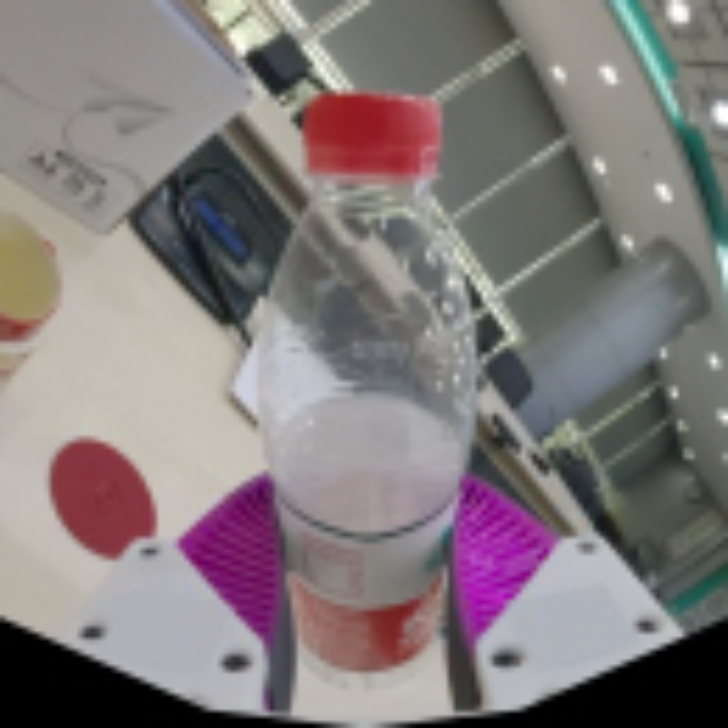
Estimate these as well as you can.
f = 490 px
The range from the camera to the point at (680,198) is eleven feet.
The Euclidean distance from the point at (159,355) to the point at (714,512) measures thirty-two feet.
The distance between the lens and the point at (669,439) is twenty-seven feet.
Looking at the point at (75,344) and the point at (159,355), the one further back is the point at (159,355).
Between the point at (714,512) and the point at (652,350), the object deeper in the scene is the point at (714,512).
